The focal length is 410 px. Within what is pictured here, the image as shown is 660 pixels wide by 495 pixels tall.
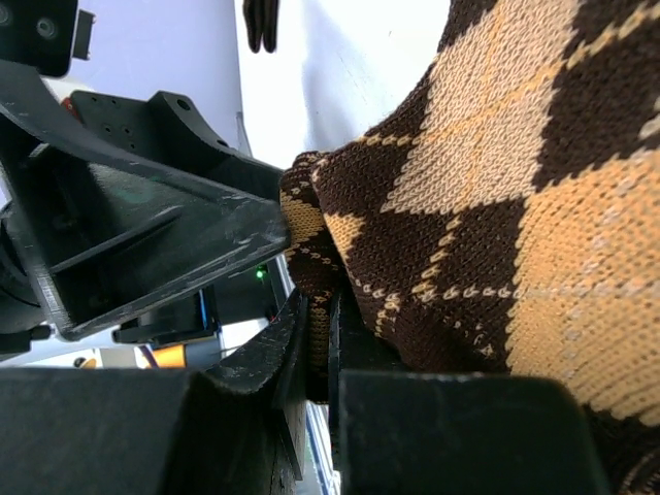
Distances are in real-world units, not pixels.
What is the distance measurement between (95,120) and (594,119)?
190 millimetres

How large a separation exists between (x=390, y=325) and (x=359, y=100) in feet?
0.275

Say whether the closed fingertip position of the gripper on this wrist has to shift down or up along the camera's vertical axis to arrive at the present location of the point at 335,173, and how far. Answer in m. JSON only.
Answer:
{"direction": "up", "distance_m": 0.036}

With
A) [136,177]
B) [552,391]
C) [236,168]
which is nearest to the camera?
[552,391]

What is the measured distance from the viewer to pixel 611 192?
5.7cm

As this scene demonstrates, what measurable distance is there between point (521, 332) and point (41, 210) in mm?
153

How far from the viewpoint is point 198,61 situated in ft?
1.767

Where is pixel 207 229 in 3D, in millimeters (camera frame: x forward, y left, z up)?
(125, 40, 5)

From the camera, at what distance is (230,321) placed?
0.413 metres

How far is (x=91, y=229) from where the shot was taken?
0.143 metres

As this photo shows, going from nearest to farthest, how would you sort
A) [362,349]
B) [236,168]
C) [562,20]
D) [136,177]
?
[562,20]
[362,349]
[136,177]
[236,168]

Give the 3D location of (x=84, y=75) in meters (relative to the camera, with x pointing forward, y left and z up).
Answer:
(0.516, 0.327, 0.218)

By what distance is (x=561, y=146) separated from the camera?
63 mm

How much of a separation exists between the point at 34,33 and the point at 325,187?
0.169m

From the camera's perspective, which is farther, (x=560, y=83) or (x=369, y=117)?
(x=369, y=117)

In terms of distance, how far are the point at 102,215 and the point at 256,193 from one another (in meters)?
0.065

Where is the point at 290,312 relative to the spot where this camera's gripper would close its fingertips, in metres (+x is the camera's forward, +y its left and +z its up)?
(-0.036, 0.008, 0.000)

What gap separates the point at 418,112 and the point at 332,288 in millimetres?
62

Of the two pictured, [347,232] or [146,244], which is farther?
[146,244]

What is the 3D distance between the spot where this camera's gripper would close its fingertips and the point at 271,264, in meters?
0.289

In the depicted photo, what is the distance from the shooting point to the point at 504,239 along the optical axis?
0.076 metres

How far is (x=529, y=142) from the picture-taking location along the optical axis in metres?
0.069

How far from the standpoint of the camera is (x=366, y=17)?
125mm

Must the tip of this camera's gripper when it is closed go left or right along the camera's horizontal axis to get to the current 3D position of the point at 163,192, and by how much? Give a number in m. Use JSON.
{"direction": "left", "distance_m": 0.050}

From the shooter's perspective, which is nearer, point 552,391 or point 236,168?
point 552,391

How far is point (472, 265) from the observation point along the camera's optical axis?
83 mm

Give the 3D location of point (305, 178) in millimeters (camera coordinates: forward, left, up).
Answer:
(127, 10, 21)
